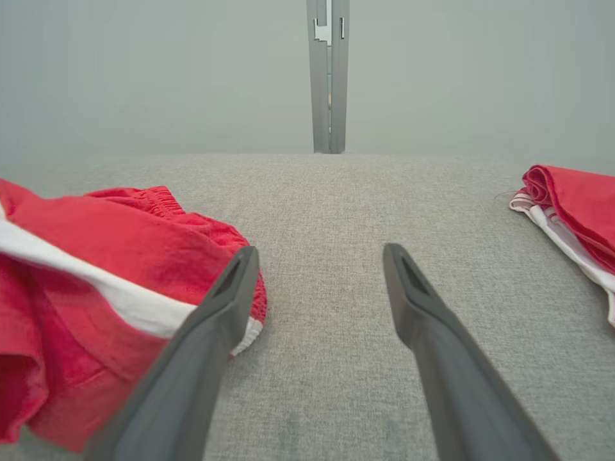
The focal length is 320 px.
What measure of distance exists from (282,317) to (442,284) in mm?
113

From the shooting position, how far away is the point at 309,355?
18.3 cm

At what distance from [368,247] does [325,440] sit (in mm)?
139

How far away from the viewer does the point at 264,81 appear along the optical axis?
657 mm

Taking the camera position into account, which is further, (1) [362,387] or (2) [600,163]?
(2) [600,163]

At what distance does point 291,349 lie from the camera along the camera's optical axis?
7.33 inches

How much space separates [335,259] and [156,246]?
0.13 meters

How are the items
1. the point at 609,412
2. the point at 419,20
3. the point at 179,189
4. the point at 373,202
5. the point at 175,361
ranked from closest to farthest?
the point at 175,361, the point at 609,412, the point at 373,202, the point at 179,189, the point at 419,20

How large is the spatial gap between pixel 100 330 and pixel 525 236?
30.0 cm

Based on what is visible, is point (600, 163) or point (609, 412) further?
point (600, 163)

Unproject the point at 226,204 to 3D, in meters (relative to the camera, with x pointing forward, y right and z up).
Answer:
(0.311, -0.080, 0.025)

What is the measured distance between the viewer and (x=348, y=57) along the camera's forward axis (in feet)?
2.02

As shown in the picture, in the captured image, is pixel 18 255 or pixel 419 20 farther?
pixel 419 20

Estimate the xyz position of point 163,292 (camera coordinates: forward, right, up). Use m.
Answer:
(0.146, -0.067, -0.029)

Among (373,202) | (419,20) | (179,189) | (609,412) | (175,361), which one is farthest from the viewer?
(419,20)

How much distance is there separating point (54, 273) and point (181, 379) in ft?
0.38

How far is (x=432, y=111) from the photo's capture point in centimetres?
65.4

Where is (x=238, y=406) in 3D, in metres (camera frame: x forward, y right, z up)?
(0.164, -0.036, -0.092)

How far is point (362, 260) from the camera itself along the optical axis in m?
0.24

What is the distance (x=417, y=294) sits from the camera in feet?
0.28

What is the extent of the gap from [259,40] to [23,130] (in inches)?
26.56

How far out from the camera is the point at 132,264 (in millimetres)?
142

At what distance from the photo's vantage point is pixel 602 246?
21.0 centimetres
